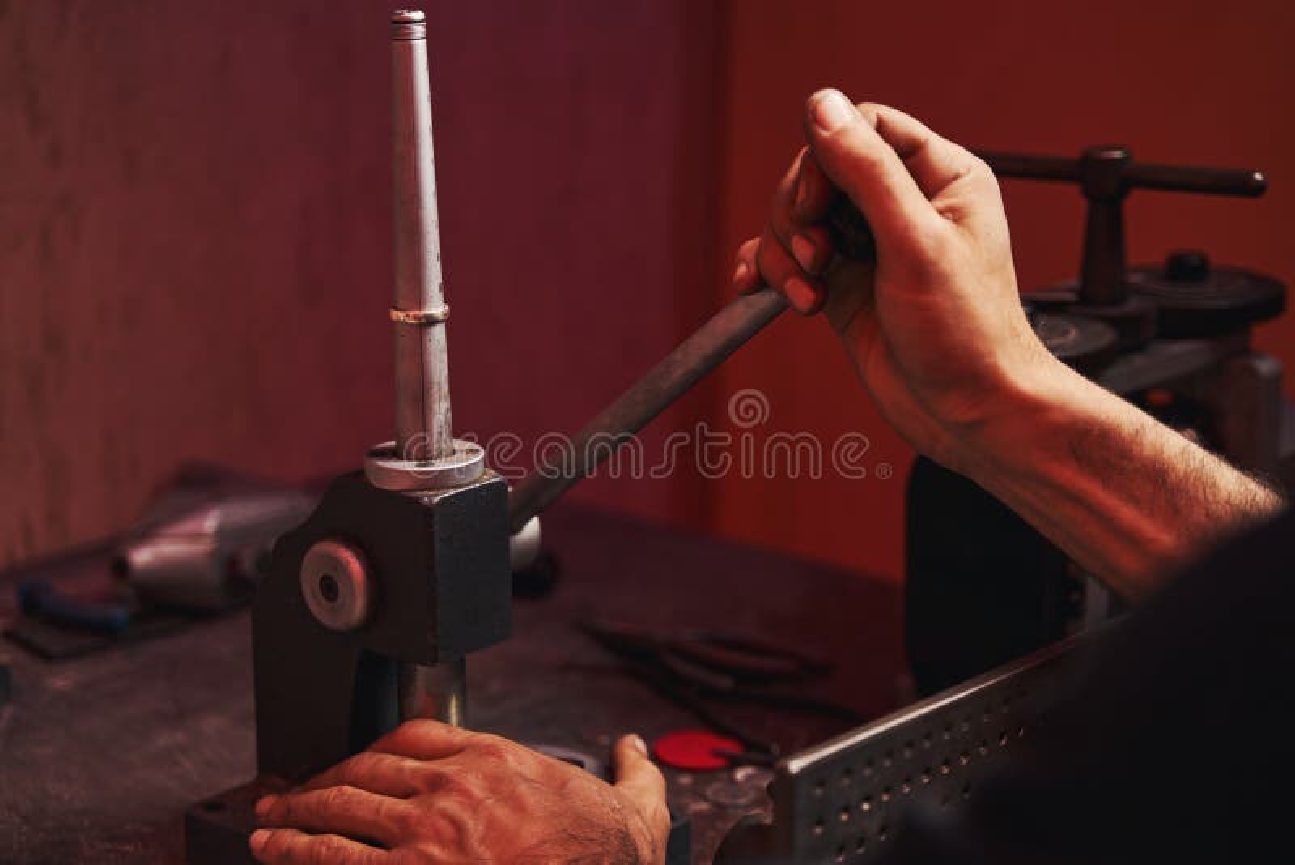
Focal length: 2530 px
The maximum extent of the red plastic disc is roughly 0.05 metres.
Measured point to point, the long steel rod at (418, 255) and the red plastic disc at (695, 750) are 0.41 metres apart.
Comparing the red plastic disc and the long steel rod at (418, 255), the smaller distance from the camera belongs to the long steel rod.
